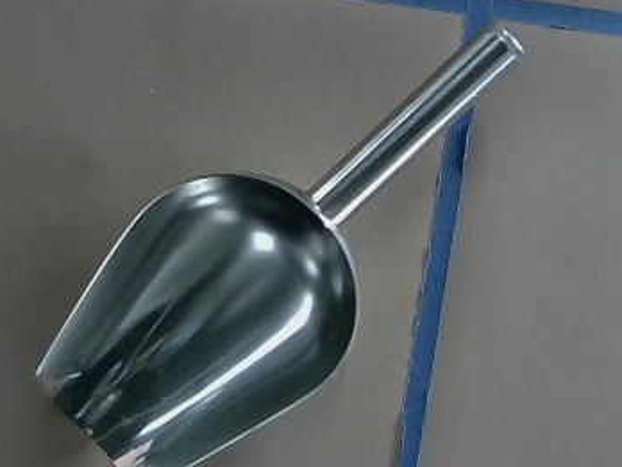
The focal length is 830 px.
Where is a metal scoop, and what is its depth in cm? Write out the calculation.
Location: (213, 317)
Edge pixels: (92, 436), (499, 28)
Size in pixels = sqrt((499 - 92)^2 + (436 - 28)^2) = 576 px
Real size ≈ 23.5 cm
Depth = focal length * real size / size in pixels = 830 * 23.5 / 576 = 33.9 cm
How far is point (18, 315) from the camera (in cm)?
36.7
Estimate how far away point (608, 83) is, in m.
0.355
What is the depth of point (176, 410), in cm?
34.2
